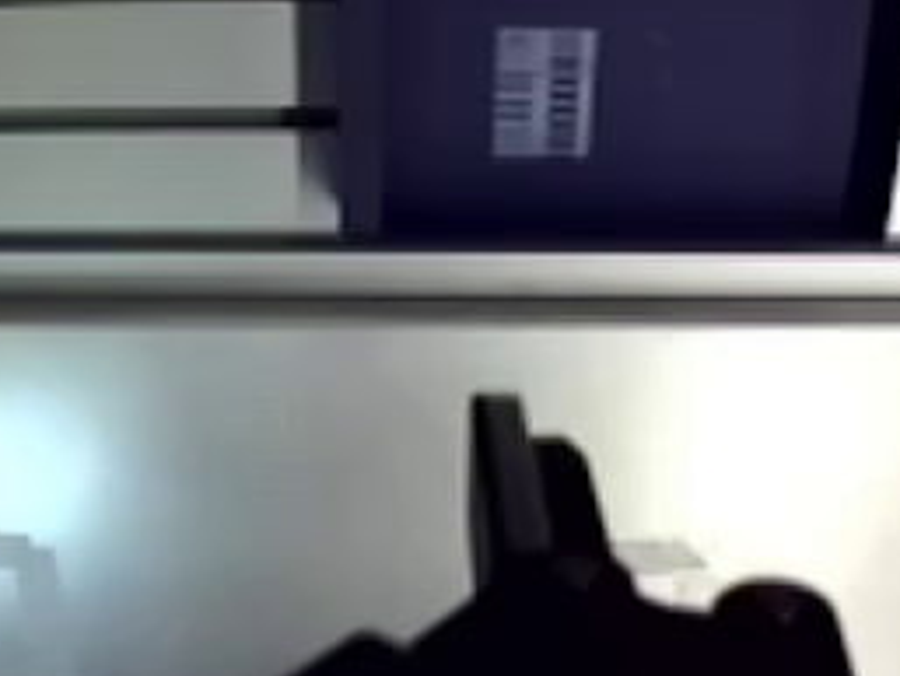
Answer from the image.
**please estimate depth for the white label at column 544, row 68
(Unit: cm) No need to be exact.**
48

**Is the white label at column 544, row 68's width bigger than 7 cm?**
No

